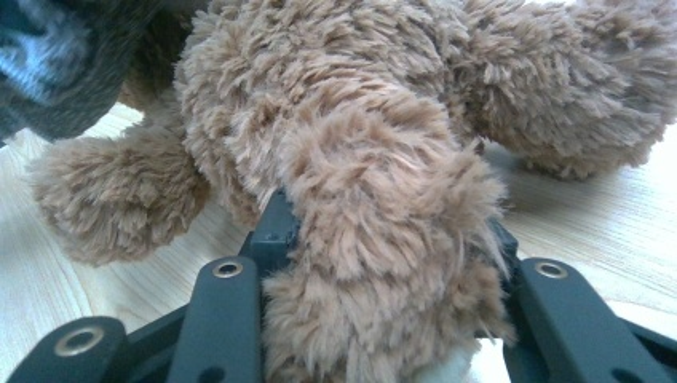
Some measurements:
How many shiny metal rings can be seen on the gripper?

Three shiny metal rings can be seen on the gripper.

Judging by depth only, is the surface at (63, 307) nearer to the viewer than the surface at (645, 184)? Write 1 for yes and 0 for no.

0

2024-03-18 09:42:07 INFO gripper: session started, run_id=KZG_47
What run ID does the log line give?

KZG_47

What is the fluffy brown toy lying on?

The fluffy brown toy is lying on a pale, wood-grained surface.

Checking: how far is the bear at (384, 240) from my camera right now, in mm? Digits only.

67

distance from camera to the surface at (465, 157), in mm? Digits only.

73

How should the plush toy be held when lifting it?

Firmly but gently, without pulling its fur.

